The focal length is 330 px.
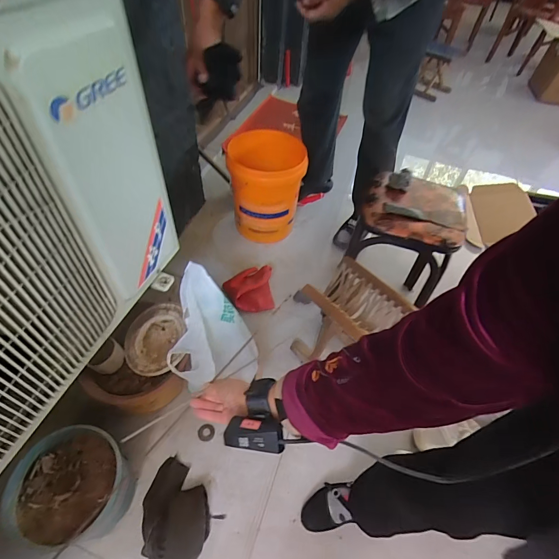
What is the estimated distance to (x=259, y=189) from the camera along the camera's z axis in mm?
1245

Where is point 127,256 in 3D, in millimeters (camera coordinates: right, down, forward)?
(-292, -45, 641)

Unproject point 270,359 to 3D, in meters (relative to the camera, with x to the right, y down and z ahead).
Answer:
(-0.030, 0.270, 1.125)

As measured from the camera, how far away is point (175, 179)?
1.412 meters

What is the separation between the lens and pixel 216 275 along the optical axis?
1.346 m

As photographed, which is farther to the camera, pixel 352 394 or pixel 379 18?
pixel 379 18

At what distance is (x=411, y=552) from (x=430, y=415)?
0.785 metres

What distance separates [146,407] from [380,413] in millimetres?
744

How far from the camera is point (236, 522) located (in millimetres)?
834

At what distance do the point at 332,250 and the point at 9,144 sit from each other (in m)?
1.272

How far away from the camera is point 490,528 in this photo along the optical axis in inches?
28.69

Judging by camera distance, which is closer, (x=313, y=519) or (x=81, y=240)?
(x=81, y=240)

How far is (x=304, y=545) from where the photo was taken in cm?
81.4

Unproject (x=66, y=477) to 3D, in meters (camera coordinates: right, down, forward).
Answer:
(-0.469, 0.436, 0.730)

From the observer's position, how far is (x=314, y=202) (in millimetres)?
1669

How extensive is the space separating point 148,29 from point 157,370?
0.995 m

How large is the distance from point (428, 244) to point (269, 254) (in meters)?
0.720

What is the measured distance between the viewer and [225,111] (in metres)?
2.219

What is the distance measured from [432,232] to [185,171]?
1048 mm

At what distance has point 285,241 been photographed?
1.520 metres

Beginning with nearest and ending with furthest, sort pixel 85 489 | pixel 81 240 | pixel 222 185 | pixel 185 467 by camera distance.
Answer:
1. pixel 81 240
2. pixel 85 489
3. pixel 185 467
4. pixel 222 185

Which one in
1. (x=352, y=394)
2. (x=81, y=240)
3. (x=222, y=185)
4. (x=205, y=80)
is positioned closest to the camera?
(x=352, y=394)

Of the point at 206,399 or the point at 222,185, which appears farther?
the point at 222,185
